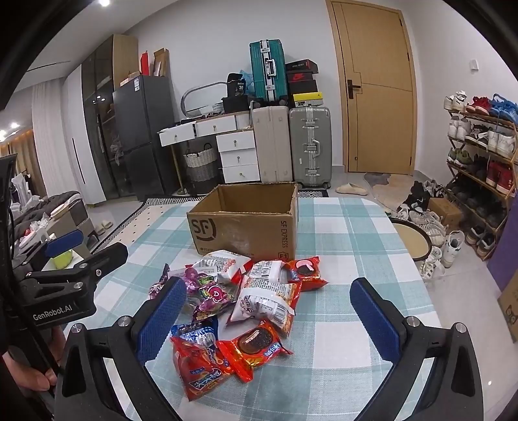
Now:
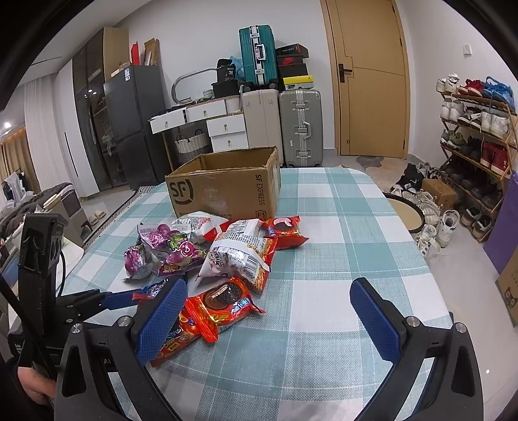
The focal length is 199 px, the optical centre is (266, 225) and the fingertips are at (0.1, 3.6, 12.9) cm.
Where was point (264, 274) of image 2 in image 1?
[290, 318]
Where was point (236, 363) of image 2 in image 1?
[267, 396]
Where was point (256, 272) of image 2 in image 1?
[284, 319]
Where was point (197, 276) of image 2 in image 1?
[228, 320]
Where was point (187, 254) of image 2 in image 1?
[216, 298]
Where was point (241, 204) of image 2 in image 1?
[264, 245]
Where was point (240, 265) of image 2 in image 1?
[270, 313]
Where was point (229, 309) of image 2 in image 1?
[262, 353]
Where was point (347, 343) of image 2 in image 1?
[361, 376]
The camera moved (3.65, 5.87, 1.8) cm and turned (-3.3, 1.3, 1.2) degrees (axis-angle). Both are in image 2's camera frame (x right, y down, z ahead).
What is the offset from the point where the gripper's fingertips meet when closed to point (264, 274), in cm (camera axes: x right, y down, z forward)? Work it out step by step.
Same point in image 1: (290, 318)
Lens distortion: too large to triangulate
Estimated depth ≈ 27.7 cm
Right of the camera ≈ -0.2 cm
Down from the camera ≈ 7.0 cm
From the fingertips = (right, down, depth) − fingertips = (-0.2, 7.0, 27.7) − (0.1, 3.6, 12.9) = (-0.3, 3.4, 14.8) cm
If I closed now, would that point be between the fingertips? no
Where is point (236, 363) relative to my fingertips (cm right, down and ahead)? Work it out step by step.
Same point in image 1: (267, 396)
Lens distortion: too large to triangulate
Estimated depth ≈ 18.6 cm
Right of the camera ≈ -3.4 cm
Down from the camera ≈ 15.9 cm
From the fingertips = (right, down, depth) − fingertips = (-3.4, 15.9, 18.6) − (0.1, 3.6, 12.9) = (-3.5, 12.3, 5.7) cm
If I closed now, would that point be between the fingertips? no
